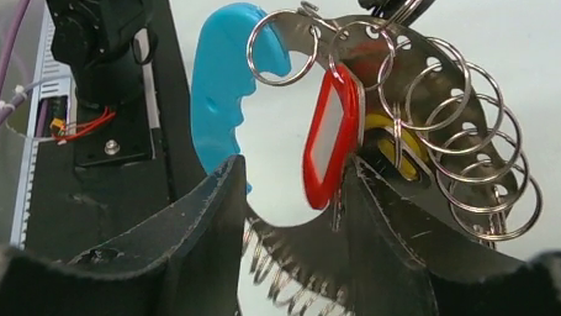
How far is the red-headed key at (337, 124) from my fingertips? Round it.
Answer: approximately 1in
